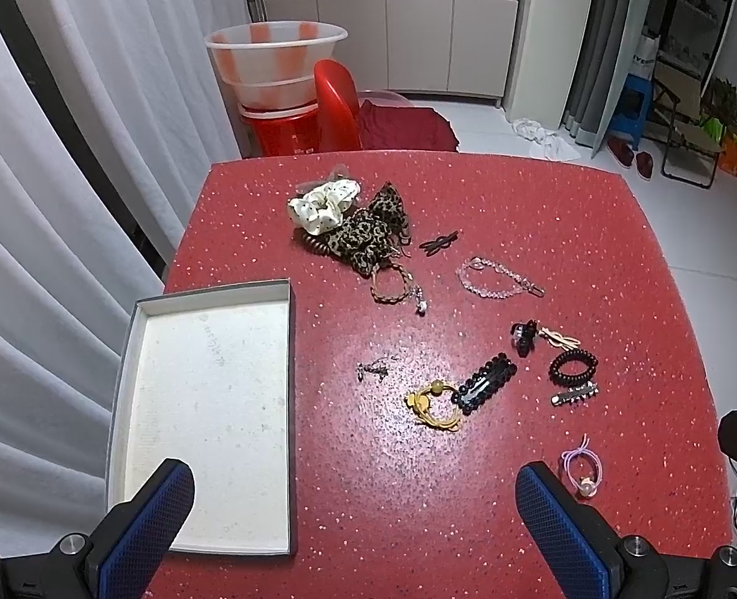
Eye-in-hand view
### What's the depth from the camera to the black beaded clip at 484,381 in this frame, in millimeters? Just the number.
392

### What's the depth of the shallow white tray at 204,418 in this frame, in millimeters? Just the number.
378

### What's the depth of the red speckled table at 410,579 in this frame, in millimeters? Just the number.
288

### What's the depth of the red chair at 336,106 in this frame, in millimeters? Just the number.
860

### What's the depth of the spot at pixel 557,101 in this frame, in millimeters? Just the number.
1541

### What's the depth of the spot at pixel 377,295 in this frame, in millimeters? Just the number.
455

